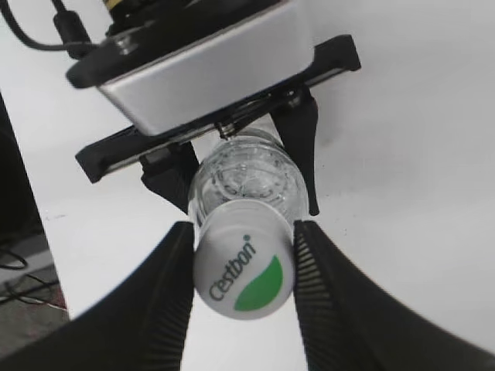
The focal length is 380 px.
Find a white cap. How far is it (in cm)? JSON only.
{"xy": [244, 270], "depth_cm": 10.7}
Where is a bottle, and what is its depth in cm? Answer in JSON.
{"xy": [244, 239], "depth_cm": 10.6}
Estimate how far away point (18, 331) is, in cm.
121.3
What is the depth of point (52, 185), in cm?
29.3
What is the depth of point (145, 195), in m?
0.292
